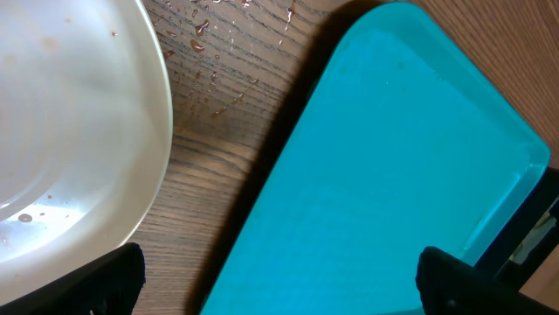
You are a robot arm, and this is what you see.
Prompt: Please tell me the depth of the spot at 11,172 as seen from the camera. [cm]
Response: Roughly 12.7cm

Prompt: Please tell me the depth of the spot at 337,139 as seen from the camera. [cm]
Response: Roughly 21.0cm

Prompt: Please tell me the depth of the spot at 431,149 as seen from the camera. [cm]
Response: Roughly 27.1cm

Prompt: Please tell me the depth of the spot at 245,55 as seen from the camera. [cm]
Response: Roughly 15.4cm

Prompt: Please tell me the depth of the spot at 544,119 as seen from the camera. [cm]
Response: Roughly 35.7cm

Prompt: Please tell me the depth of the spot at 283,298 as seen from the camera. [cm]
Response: Roughly 26.9cm

